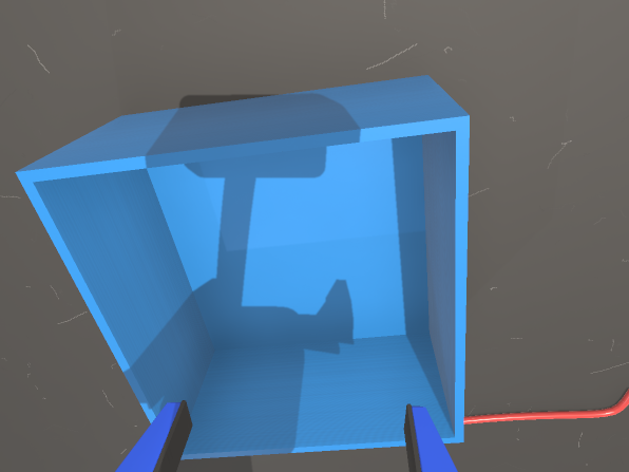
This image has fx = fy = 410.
**Does the bin at pixel (277,261) appear on the left or right relative to the tool tip?**
left

**Does the spot at (516,380) appear on the left or right relative to the tool tip?**
right

**Does the spot at (399,178) appear on the left or right relative to the tool tip?**
right

